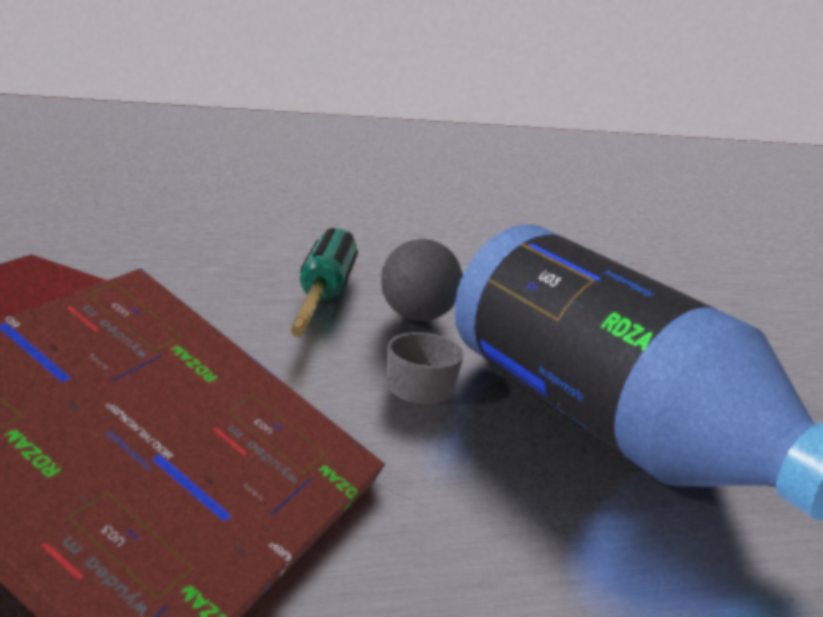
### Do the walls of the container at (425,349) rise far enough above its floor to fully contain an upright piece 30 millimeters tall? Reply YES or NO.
NO

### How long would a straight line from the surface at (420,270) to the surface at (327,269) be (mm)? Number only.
54

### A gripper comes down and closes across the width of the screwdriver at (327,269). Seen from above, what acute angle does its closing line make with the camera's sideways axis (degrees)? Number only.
1

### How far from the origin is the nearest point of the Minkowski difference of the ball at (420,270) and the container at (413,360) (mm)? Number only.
37

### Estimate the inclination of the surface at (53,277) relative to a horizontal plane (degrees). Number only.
0

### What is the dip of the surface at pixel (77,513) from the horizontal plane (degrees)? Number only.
22

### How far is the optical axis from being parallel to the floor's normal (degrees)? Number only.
66

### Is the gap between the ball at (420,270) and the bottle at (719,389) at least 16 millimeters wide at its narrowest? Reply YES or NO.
YES

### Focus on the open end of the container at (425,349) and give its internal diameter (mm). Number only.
31

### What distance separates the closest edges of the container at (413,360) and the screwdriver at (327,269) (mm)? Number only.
41

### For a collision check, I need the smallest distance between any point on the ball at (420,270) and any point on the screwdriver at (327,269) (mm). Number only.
20

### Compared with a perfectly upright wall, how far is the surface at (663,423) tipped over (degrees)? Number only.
4

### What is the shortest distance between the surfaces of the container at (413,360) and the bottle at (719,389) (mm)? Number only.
8

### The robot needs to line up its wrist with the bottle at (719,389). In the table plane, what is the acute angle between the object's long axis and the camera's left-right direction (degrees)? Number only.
56

